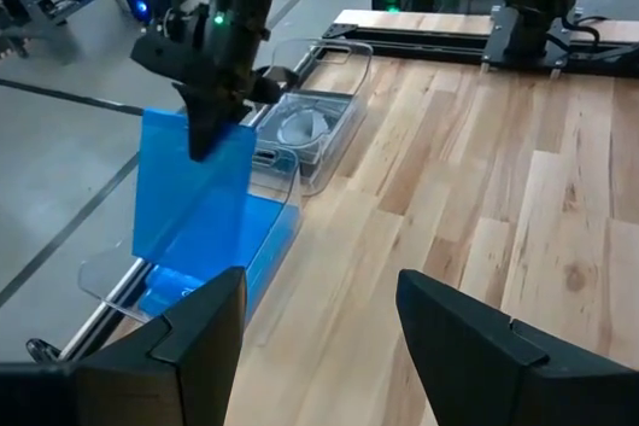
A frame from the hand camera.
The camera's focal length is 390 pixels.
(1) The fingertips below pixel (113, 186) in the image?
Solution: yep
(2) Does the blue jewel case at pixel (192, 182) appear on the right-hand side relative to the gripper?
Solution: nope
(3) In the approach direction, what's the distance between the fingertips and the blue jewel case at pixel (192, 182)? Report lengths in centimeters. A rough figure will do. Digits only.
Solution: 32
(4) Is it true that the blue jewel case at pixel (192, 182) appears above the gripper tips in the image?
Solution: yep
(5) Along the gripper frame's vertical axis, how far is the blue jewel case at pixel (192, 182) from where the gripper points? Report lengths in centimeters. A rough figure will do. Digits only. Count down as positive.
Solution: 5
